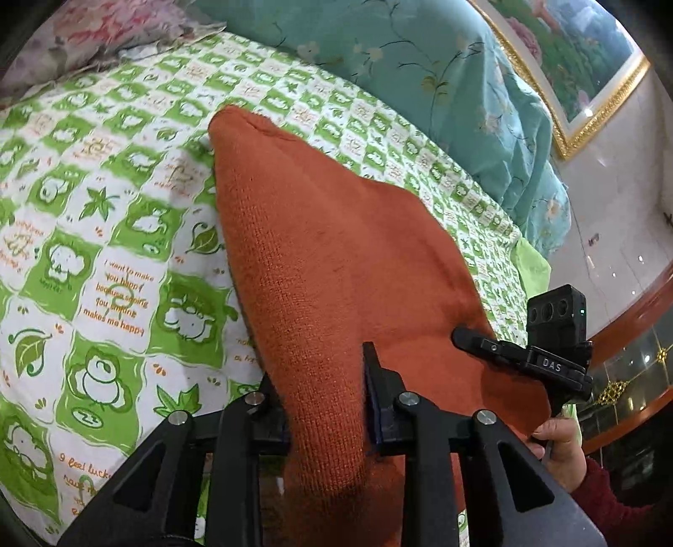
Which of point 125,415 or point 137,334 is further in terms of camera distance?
point 137,334

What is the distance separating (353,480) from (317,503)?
0.59 inches

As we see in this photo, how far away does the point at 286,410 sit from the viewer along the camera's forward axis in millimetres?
78

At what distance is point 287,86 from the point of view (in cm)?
28.0

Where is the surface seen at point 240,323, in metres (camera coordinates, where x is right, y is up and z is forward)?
(-0.048, -0.021, 0.129)

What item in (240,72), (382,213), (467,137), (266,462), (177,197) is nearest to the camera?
(266,462)

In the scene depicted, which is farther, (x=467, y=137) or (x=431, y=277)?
(x=467, y=137)

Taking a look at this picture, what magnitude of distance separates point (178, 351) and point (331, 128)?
0.32 metres

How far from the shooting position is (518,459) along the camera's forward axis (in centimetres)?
4.7

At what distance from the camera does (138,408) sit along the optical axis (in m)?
0.08

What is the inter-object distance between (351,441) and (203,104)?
0.30 m

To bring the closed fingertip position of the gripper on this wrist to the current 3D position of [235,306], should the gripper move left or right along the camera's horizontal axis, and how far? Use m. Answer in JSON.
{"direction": "left", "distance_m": 0.051}

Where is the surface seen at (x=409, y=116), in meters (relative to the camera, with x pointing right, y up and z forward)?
(0.150, 0.322, 0.412)

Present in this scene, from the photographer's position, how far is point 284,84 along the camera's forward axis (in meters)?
0.28

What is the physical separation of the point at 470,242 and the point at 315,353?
1.568ft

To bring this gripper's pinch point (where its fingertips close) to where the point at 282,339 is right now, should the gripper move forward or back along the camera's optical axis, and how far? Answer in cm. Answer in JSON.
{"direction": "back", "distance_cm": 4.4}

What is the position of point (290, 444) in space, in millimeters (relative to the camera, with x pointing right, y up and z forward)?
(-13, -51, 70)

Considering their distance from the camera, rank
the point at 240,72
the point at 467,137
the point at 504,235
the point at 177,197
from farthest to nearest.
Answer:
the point at 504,235
the point at 467,137
the point at 240,72
the point at 177,197

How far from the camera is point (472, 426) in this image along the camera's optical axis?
0.07 metres

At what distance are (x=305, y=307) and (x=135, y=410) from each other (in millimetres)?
86

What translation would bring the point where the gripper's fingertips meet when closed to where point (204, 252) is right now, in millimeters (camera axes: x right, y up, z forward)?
(-72, 52, 5)

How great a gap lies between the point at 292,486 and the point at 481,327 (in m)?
0.20

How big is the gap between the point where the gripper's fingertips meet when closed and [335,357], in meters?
0.04

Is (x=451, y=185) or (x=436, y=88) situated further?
(x=451, y=185)

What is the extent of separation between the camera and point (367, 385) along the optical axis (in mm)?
92

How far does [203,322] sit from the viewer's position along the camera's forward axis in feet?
0.39

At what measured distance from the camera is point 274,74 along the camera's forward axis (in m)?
0.28
